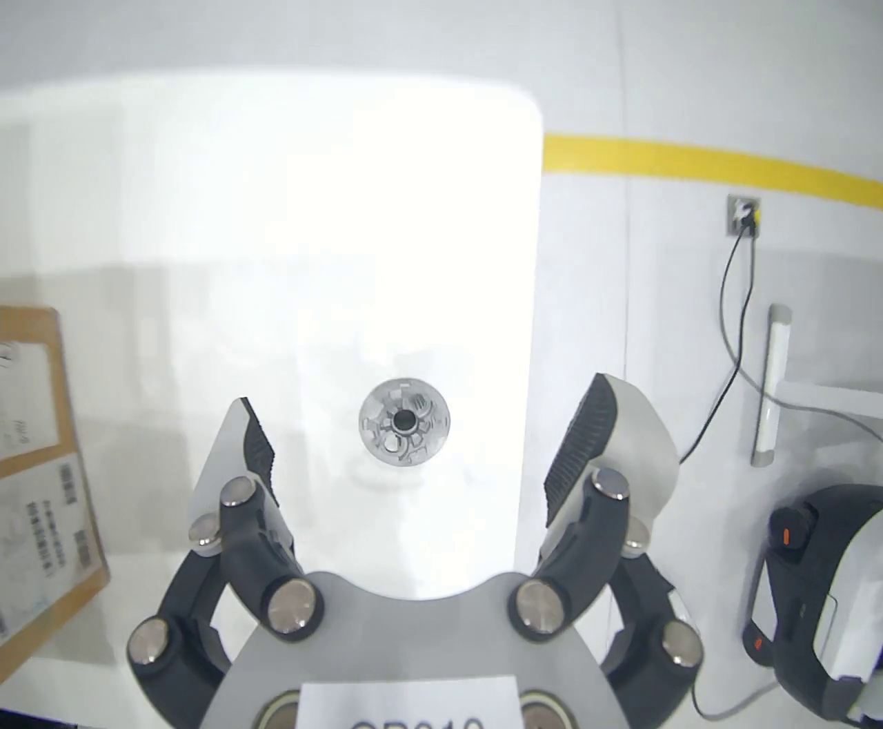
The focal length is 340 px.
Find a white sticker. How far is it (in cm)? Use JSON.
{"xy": [410, 705], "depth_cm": 4.5}
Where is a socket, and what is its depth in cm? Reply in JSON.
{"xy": [738, 212], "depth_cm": 85.3}
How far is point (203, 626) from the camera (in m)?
0.067
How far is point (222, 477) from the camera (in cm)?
8.5
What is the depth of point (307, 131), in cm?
23.6
